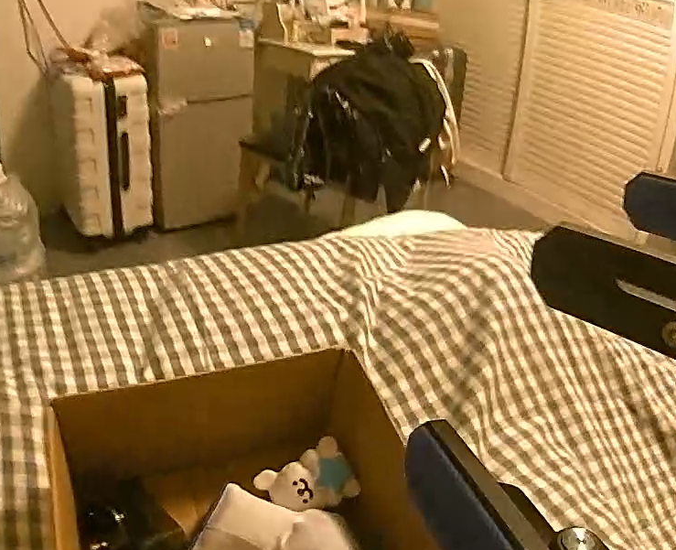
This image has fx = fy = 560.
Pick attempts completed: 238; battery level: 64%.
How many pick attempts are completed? 238 pick attempts
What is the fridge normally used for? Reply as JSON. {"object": "fridge", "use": "keeping food and drinks cold"}
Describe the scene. An open cardboard box sits on a bed with a checked cover, with a small toy bear and other items inside. Behind the bed are a white suitcase, a small grey fridge and a chair with dark clothing draped over it. Gripper fingers reach in from the right.
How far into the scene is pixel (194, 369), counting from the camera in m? 0.48 m.
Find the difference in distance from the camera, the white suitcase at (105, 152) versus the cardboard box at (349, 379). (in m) 1.33 m.
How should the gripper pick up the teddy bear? Grip it gently around the body and lift it straight up so it clears the sides of the box.
